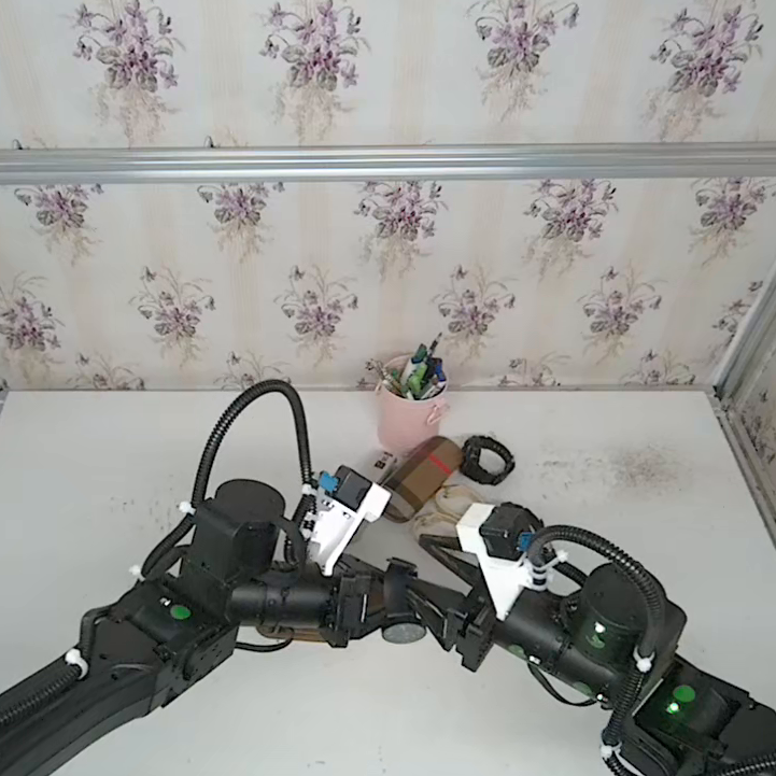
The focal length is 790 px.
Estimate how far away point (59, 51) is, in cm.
87.7
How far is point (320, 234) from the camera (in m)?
1.06
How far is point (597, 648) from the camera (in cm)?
56.4
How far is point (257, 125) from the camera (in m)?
0.95
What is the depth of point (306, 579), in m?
0.66
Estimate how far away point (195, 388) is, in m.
1.24
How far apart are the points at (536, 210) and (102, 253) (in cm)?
58.9
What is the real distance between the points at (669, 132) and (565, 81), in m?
0.15
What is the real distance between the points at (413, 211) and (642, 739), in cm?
73.0
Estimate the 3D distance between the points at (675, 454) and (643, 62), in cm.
52.6
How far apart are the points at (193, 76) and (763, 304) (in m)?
0.84
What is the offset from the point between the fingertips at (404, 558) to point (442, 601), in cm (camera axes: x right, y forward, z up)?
2.6, -6.4, -2.7
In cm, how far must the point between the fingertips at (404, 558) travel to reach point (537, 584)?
13.1
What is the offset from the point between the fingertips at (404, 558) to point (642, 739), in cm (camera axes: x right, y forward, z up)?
16.0, -12.9, -11.6
